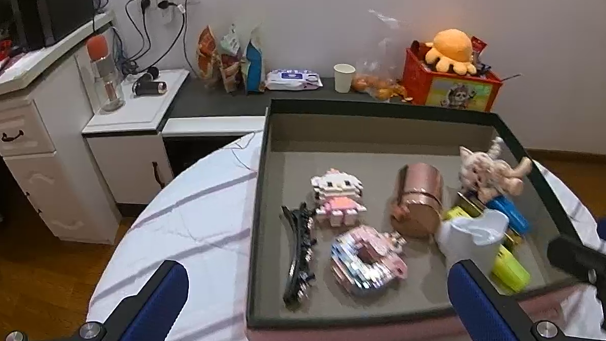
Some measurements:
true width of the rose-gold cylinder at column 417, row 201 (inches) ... 1.7
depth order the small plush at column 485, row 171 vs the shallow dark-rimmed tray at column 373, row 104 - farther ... shallow dark-rimmed tray
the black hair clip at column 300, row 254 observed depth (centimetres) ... 24.1
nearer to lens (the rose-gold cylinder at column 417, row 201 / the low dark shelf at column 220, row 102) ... rose-gold cylinder
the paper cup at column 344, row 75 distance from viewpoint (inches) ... 42.1
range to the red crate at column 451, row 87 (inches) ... 39.0
